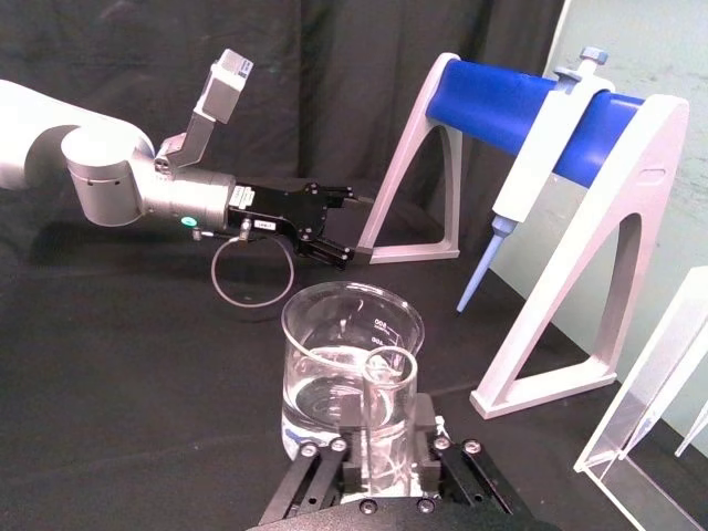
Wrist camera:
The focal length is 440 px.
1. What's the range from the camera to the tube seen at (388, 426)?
131 mm.
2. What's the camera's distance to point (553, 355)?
489 mm.
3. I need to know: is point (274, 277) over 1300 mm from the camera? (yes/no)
No.
